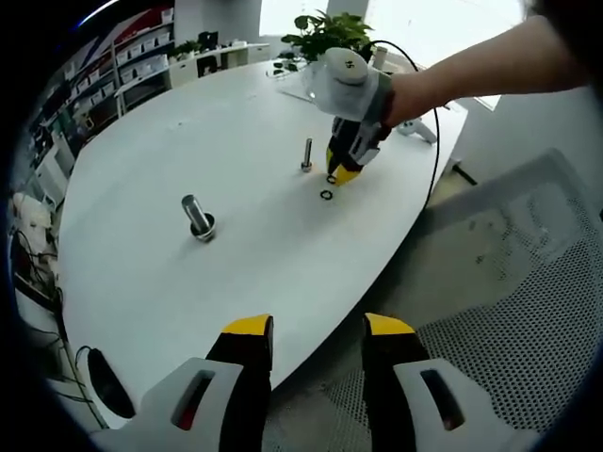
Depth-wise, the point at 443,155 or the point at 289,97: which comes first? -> The point at 443,155.
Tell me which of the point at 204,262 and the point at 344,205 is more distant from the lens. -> The point at 344,205.
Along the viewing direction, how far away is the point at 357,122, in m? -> About 0.240 meters.
